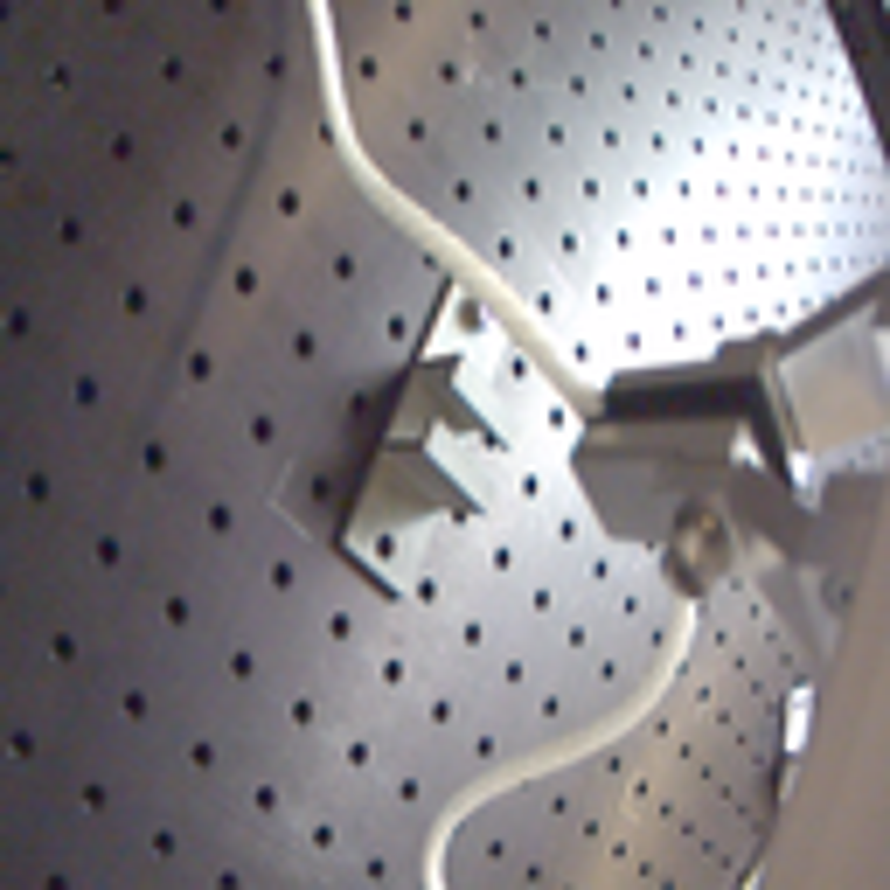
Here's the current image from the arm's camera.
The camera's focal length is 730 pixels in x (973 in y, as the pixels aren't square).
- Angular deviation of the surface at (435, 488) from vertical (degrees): 2 degrees
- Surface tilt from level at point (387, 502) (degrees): 2 degrees
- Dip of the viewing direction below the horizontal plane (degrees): 55 degrees
